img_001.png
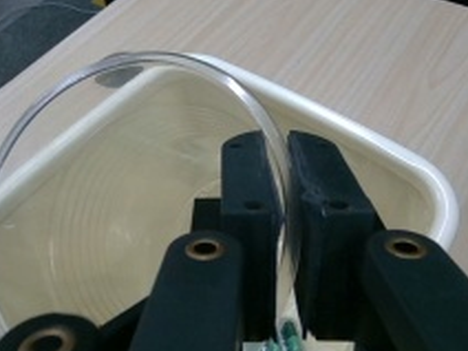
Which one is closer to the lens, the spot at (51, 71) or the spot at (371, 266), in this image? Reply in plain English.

Of the spot at (51, 71) and the spot at (371, 266), the shallower in depth is the spot at (371, 266).

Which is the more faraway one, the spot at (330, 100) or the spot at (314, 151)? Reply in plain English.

Comparing how far the spot at (330, 100) and the spot at (314, 151) are from the camera, the farther is the spot at (330, 100).

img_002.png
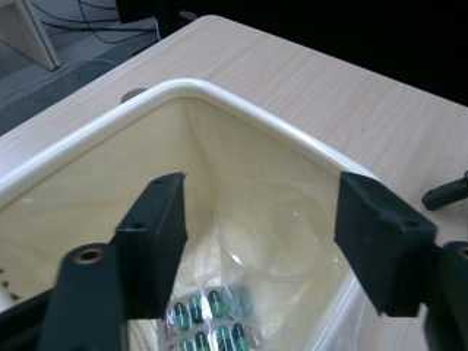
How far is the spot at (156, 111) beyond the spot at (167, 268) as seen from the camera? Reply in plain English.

The spot at (156, 111) is farther from the camera than the spot at (167, 268) by 12.4 cm.

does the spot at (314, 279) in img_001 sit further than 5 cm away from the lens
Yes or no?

Yes

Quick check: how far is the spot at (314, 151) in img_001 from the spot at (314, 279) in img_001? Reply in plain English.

A straight line from the spot at (314, 151) in img_001 to the spot at (314, 279) in img_001 would be 3.3 cm long.

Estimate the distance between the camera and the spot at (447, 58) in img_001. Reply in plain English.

The spot at (447, 58) in img_001 is at a depth of 43.4 cm.

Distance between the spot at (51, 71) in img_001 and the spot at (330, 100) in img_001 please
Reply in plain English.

The distance from the spot at (51, 71) in img_001 to the spot at (330, 100) in img_001 is 27.2 cm.

